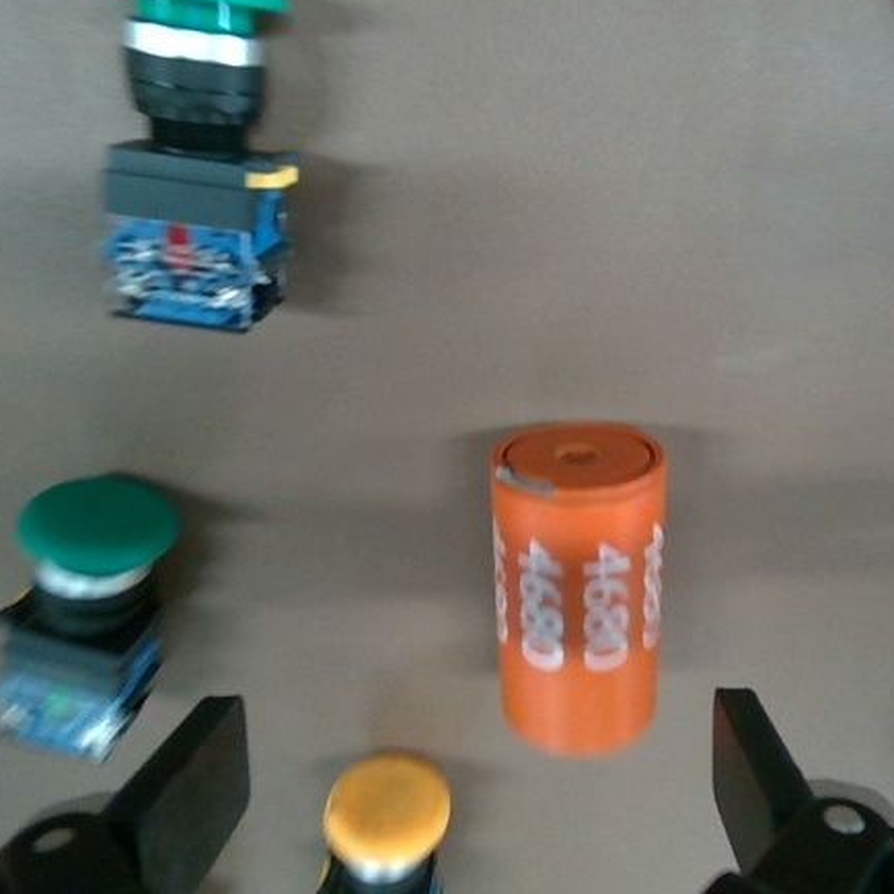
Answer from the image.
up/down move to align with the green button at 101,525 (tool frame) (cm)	up 3
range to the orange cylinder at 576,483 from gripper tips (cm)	5
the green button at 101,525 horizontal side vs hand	left
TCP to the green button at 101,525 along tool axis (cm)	5
